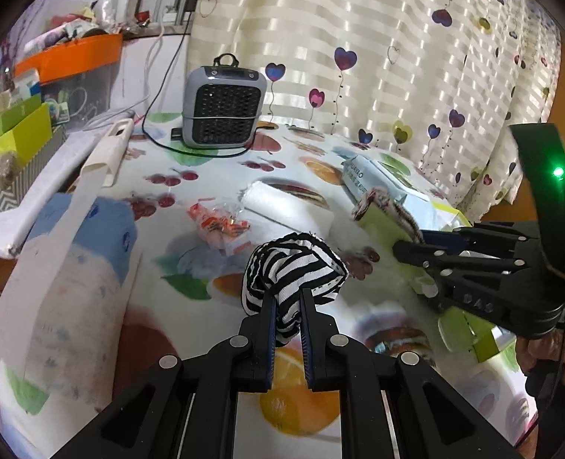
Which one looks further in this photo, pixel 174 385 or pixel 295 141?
pixel 295 141

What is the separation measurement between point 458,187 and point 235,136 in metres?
0.92

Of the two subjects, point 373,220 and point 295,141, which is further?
point 295,141

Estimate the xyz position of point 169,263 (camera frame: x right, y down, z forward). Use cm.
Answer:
(-9.9, 2.9, 18.2)

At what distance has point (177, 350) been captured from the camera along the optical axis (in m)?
0.13

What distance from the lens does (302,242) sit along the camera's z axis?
0.15 m

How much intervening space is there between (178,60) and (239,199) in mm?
443

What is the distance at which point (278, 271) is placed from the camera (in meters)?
0.13

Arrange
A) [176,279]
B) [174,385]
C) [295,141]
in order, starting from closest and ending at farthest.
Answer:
[174,385] < [176,279] < [295,141]

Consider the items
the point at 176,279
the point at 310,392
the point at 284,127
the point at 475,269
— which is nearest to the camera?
the point at 475,269

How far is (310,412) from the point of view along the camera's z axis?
12.3 centimetres

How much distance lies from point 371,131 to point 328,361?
666mm

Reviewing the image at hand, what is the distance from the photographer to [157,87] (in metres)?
0.44

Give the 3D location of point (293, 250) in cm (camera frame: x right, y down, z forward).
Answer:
(0.7, 1.3, 14.2)

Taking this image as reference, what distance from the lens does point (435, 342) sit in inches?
7.27

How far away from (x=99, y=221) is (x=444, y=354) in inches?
13.03

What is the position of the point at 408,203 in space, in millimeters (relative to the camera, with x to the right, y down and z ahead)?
(152, -32, 247)

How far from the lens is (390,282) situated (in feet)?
0.76

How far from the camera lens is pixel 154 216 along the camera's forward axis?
0.703 feet

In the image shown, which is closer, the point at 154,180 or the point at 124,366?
the point at 124,366

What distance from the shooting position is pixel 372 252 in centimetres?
26.0

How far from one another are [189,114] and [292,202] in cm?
19.8

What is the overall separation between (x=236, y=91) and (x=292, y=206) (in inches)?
7.34
